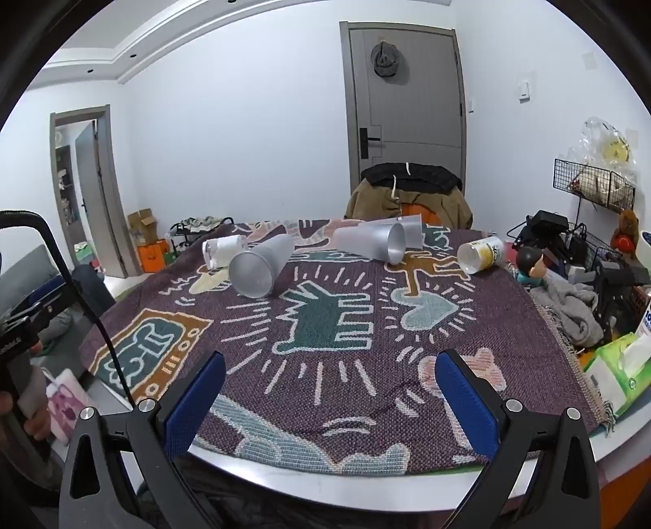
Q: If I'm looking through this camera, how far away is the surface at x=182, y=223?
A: approximately 76.0 inches
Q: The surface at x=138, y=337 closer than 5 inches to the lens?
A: no
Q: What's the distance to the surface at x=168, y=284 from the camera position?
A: approximately 18.5 inches
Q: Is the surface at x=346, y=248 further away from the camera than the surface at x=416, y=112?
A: no
